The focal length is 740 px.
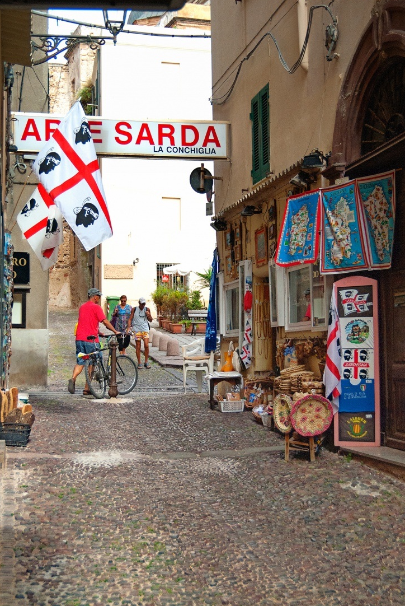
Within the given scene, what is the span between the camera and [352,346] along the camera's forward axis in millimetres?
8133

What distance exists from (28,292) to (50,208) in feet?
12.5

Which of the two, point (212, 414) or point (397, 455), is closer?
point (397, 455)

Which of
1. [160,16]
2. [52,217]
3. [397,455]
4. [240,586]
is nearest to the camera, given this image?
[240,586]

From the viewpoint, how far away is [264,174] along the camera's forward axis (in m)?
11.5

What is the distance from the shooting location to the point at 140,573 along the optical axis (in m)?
4.83

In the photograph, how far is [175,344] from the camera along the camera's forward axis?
20636 millimetres

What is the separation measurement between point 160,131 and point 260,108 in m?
1.91

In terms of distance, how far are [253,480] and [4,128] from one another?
6.24m

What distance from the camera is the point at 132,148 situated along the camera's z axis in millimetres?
12655

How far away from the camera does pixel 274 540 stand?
18.3 ft

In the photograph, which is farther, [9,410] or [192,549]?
[9,410]

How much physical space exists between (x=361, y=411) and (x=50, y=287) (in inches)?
1354

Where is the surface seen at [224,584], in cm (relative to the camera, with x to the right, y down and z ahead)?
(14, 179, 472)

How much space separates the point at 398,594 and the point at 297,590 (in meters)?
0.61

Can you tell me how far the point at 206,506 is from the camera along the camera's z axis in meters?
6.40

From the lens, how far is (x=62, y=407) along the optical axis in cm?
1161

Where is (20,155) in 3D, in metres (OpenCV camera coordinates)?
(-3.43, -2.77, 13.93)

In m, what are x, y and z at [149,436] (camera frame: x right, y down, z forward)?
(-0.68, 1.70, 9.47)

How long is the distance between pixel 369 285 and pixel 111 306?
22054mm

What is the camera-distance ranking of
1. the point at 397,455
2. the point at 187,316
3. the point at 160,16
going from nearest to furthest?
the point at 397,455 < the point at 187,316 < the point at 160,16

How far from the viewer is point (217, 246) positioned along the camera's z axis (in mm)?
14663

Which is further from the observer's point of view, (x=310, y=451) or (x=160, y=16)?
(x=160, y=16)
